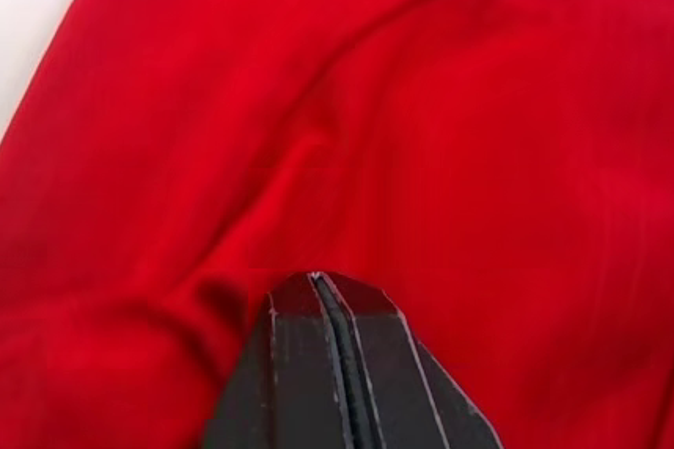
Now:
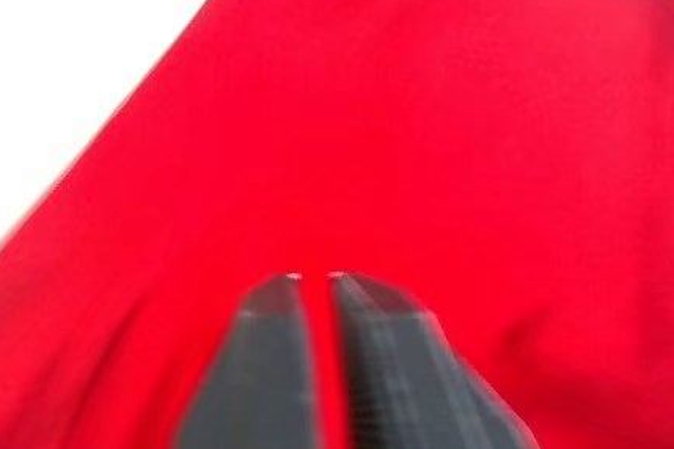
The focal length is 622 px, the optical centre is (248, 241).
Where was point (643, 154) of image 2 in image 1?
out of view
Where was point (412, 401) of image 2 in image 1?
on the gripper
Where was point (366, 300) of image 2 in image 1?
on the gripper
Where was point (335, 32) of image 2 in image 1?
out of view
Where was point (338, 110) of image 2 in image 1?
out of view
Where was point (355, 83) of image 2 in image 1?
out of view
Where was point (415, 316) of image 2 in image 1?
on the gripper
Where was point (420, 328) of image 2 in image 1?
on the gripper
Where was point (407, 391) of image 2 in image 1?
on the gripper
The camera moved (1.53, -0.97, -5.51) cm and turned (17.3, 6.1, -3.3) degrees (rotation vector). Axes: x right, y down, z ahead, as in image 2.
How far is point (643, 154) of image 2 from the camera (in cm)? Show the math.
In image 1: out of view, so can't triangulate
Depth ≈ 20.8 cm
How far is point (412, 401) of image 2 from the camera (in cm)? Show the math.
In image 1: it moves with the camera, so can't triangulate
Depth ≈ 6.5 cm
